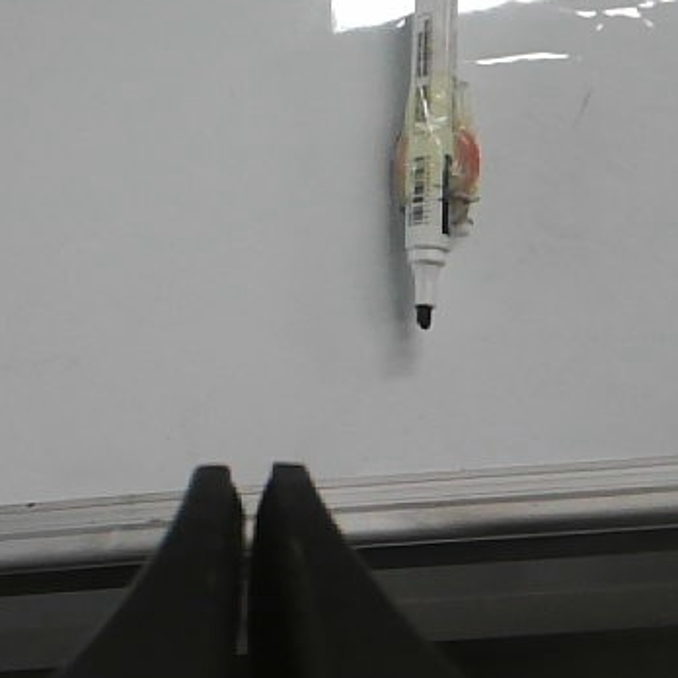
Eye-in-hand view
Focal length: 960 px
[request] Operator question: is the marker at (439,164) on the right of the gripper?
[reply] Yes
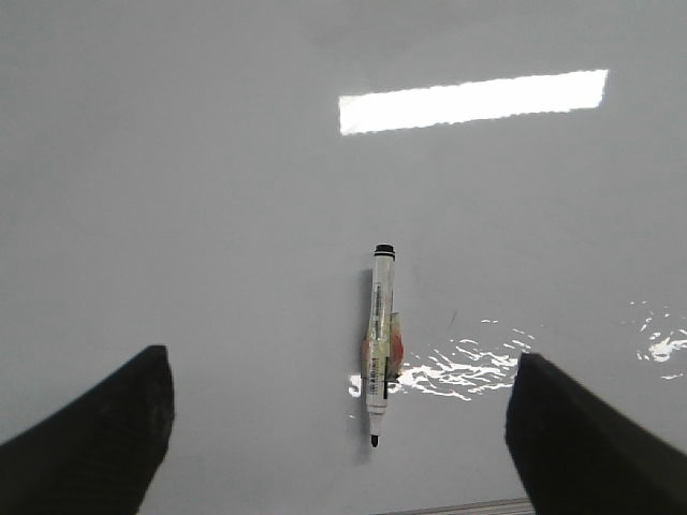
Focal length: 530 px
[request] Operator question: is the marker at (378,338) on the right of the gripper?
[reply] Yes
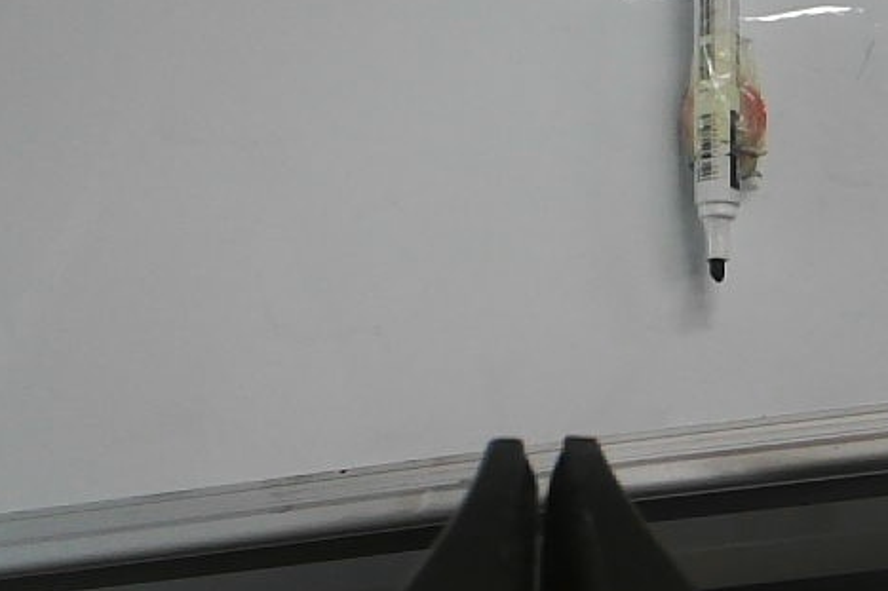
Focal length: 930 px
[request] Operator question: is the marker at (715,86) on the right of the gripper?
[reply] Yes
